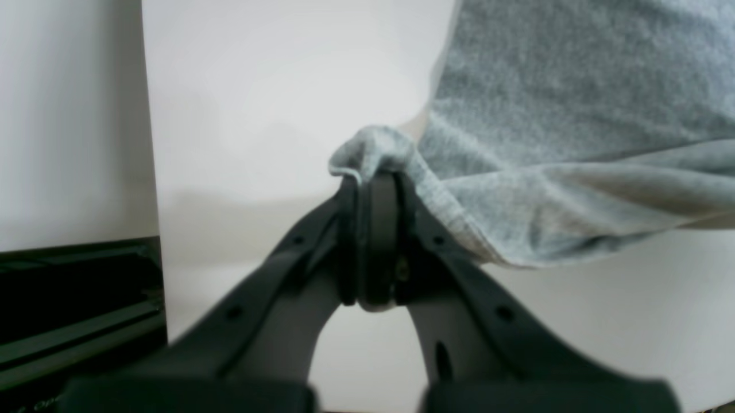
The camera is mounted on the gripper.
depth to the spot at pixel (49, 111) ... 37.2 centimeters
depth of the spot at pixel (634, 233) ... 18.4 centimeters
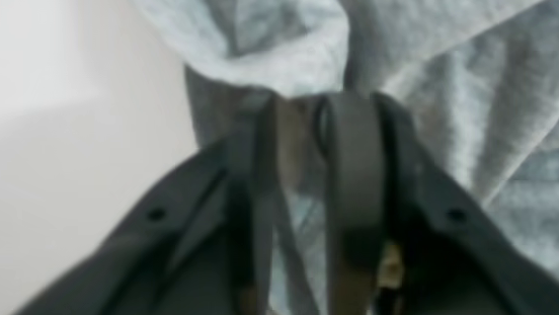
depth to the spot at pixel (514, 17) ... 13.0 centimeters
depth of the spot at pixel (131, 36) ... 16.5 centimeters
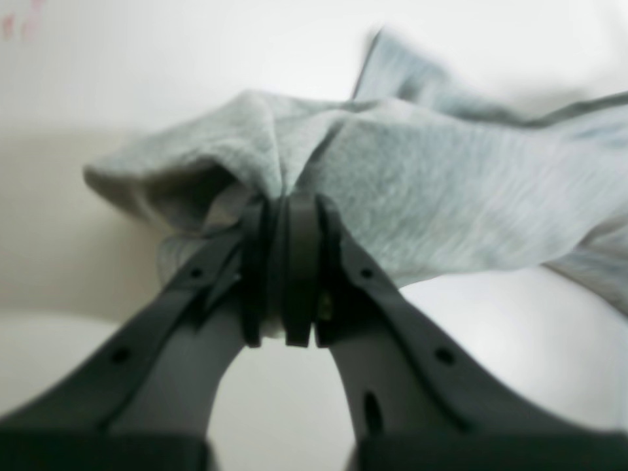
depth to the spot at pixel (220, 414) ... 20.7 centimeters
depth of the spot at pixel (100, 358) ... 5.8 centimeters
